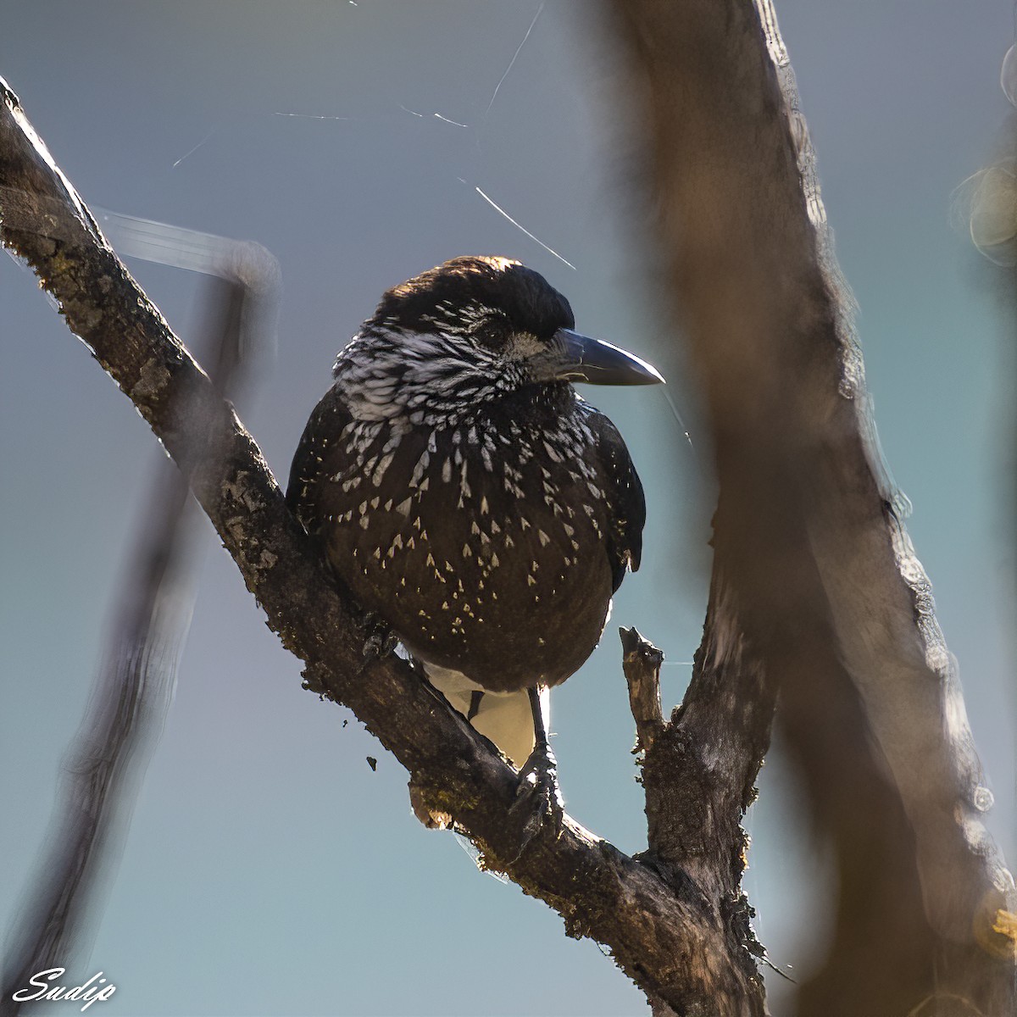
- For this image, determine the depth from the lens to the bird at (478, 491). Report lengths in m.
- 0.451 m
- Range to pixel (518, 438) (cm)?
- 46.1 cm
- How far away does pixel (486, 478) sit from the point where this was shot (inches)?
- 17.8 in
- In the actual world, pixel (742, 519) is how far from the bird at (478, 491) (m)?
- 0.186 m
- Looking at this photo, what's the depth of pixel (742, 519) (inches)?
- 10.7 in
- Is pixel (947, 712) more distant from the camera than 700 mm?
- No
